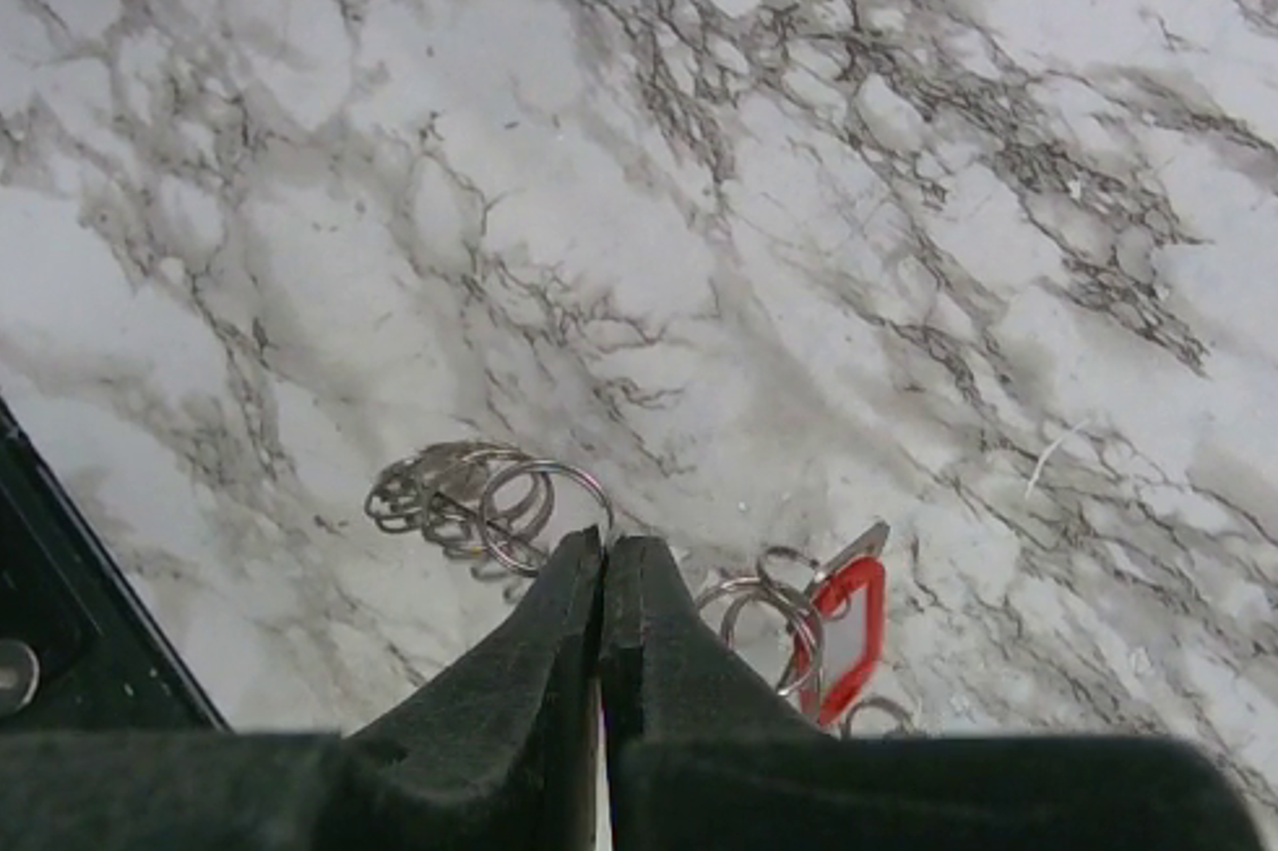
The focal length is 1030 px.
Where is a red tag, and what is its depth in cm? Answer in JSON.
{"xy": [852, 597], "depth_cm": 38.7}
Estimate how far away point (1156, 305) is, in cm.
41.0
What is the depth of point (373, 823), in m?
0.035
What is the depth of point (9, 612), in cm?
40.2
